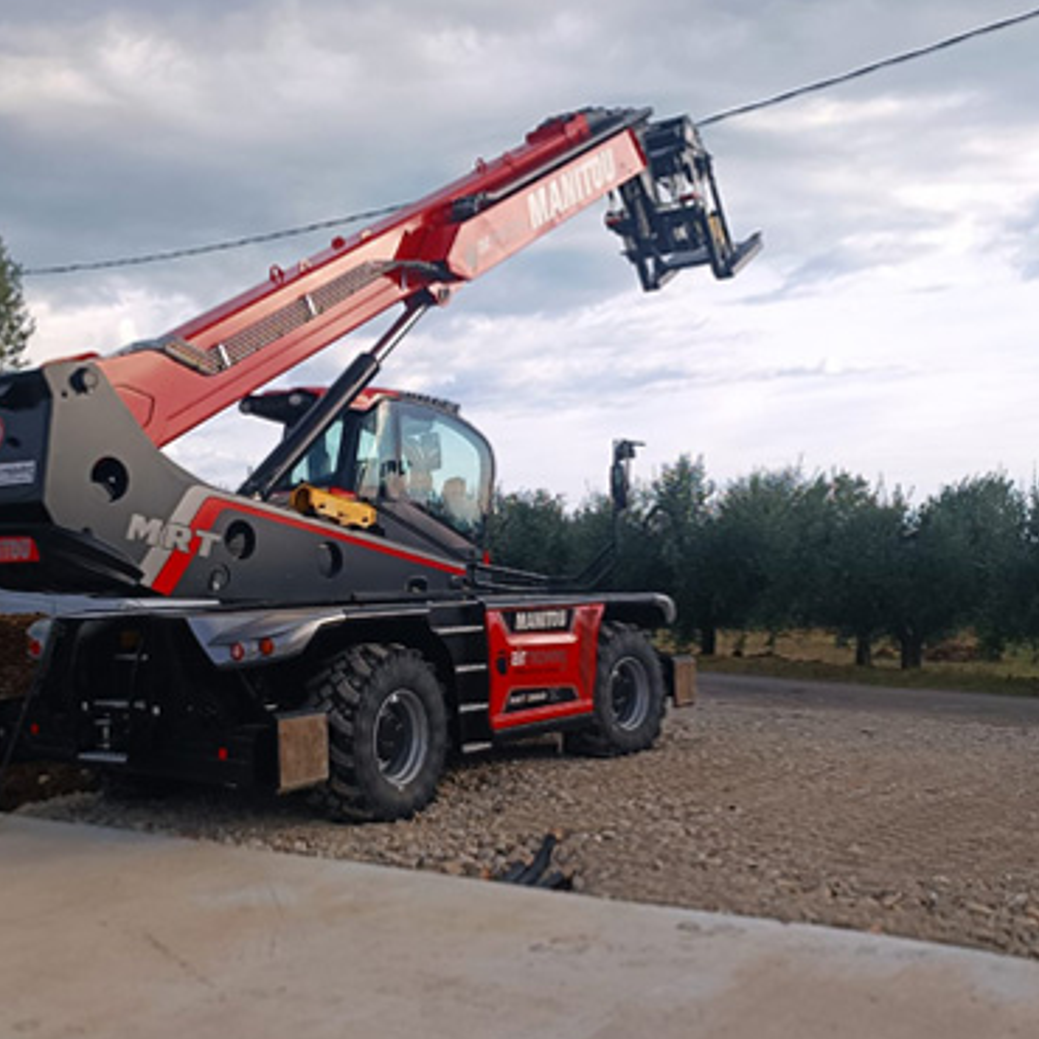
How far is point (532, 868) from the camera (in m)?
6.984
